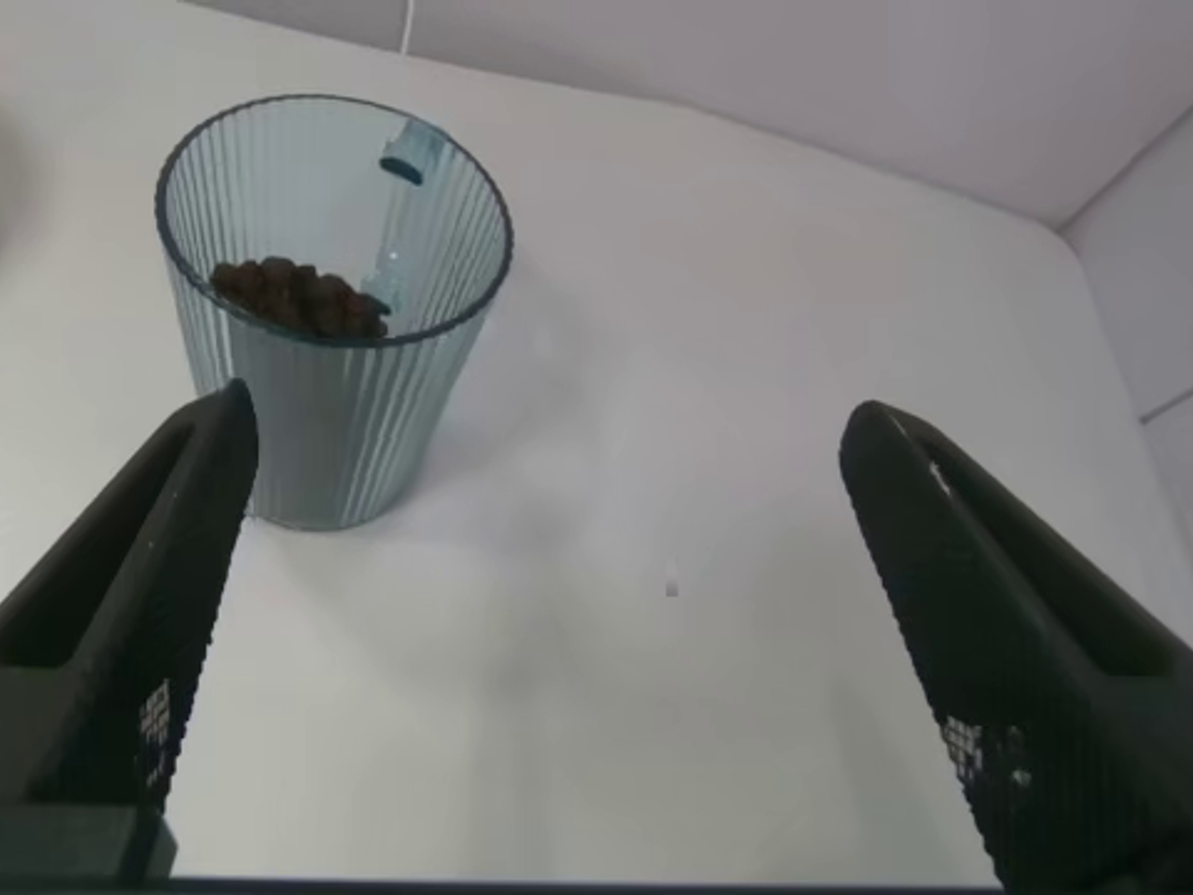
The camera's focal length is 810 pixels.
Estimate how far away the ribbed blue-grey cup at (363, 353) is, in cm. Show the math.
Actual size ≈ 12.2 cm
Edges: (304, 95), (396, 497)
Size in the image = √((396 - 304)² + (497 - 95)²) = 412 px
Depth = focal length · actual size / size in the image = 810 · 12.2 / 412 = 24.0 cm
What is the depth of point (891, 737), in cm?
27.7
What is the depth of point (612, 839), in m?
0.236
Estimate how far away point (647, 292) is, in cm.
36.3
